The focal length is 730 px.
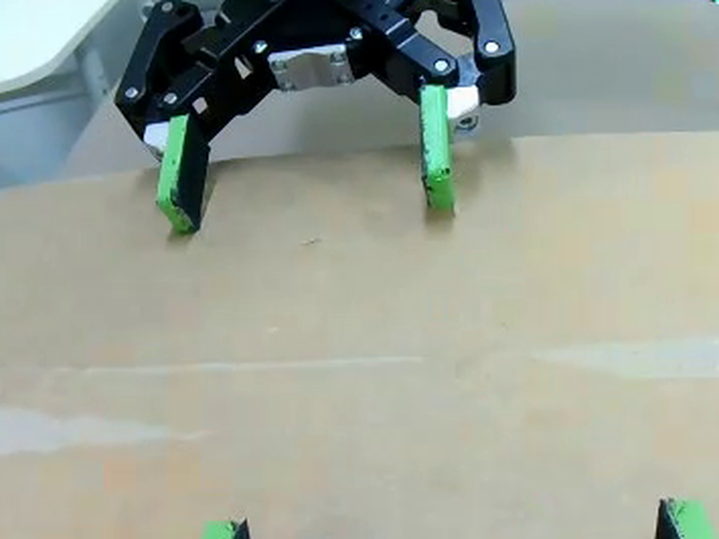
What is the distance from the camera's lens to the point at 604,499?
148mm

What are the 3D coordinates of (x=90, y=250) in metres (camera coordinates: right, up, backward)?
(-0.098, 0.008, -0.257)

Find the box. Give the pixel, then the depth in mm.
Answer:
(416, 420), 173 mm

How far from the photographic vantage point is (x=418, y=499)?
15.5 cm

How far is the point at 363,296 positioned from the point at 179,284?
6.0 centimetres

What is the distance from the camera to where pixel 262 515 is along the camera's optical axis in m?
0.157

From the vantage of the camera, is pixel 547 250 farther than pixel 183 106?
No

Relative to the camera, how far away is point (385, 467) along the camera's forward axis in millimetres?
163

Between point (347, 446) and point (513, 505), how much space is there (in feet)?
0.137

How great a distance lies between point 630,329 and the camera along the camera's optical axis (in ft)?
0.614

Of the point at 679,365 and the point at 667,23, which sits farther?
the point at 667,23

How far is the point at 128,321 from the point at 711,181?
0.199m

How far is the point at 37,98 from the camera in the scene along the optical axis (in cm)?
89.1

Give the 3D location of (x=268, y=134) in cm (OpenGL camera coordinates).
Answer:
(-6.6, 9.8, -52.5)

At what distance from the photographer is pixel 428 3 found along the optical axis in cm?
28.8

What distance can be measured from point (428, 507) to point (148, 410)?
3.11 inches

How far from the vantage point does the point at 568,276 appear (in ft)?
0.678
